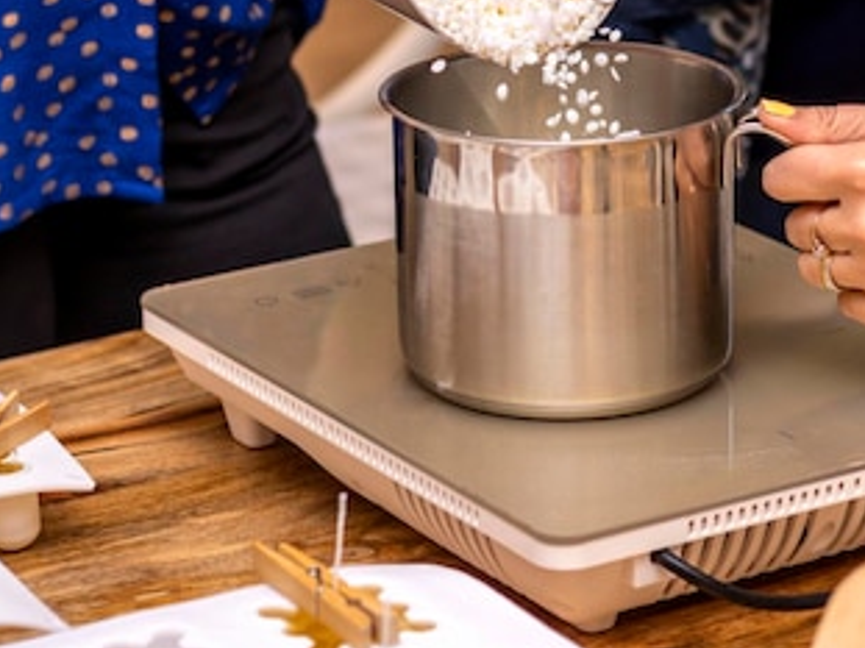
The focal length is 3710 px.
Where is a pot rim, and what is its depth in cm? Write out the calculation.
Location: (560, 143)
Edge pixels: (382, 107), (746, 90)
Apparent size = √((746 - 382)² + (107 - 90)²) = 364 px
Actual size ≈ 13.9 cm
Depth = focal length · actual size / apparent size = 3710 · 13.9 / 364 = 141.7 cm
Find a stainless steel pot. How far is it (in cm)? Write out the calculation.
Location: (566, 232)
Edge pixels: (538, 415), (591, 45)
Apparent size = √((591 - 538)² + (415 - 45)²) = 374 px
Actual size ≈ 13.9 cm
Depth = focal length · actual size / apparent size = 3710 · 13.9 / 374 = 137.9 cm
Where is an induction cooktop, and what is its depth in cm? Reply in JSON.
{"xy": [652, 471], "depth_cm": 133.5}
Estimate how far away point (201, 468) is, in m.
1.459
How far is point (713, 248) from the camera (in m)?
1.407
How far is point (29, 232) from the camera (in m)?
1.773
